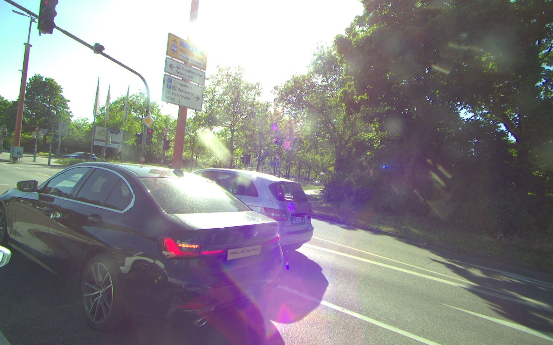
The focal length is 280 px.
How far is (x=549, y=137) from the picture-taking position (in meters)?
9.12

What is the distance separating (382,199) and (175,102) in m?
11.5

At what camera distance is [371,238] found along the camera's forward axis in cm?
969

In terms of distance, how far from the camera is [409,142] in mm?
13840

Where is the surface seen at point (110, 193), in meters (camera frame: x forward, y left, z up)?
(2.78, 1.64, -0.12)

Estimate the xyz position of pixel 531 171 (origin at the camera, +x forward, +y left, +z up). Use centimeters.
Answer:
(1310, -1171, 41)

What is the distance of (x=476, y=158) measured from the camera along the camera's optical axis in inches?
604

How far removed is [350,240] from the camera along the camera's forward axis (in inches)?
349

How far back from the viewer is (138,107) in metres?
38.9

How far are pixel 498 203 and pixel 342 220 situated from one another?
6014 millimetres

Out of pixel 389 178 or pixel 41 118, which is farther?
pixel 41 118

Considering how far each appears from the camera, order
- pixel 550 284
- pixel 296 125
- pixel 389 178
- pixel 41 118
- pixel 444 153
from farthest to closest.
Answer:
1. pixel 41 118
2. pixel 296 125
3. pixel 389 178
4. pixel 444 153
5. pixel 550 284

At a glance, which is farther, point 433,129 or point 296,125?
point 296,125

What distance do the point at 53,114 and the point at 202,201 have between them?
68.5 m

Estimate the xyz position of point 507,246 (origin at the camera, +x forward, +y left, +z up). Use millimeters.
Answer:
(9829, -7938, -2222)

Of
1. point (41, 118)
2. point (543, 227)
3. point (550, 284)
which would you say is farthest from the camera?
point (41, 118)

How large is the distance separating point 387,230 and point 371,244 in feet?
9.26

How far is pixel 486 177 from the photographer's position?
42.8ft

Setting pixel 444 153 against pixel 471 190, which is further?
pixel 444 153

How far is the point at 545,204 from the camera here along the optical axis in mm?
10732

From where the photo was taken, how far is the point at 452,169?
595 inches

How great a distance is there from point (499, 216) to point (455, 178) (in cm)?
353

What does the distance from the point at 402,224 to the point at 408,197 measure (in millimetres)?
2012
